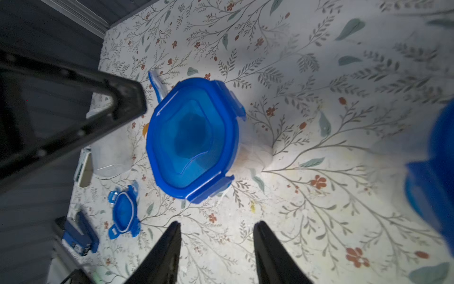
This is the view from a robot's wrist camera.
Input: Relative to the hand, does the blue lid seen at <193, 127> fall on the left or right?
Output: Pretty sure it's left.
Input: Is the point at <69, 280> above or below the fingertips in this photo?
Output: In the photo, the point at <69, 280> is below the fingertips.
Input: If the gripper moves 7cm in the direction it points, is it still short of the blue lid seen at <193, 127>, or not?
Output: no
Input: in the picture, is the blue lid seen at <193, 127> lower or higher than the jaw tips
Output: In the picture, the blue lid seen at <193, 127> appears higher than the jaw tips.
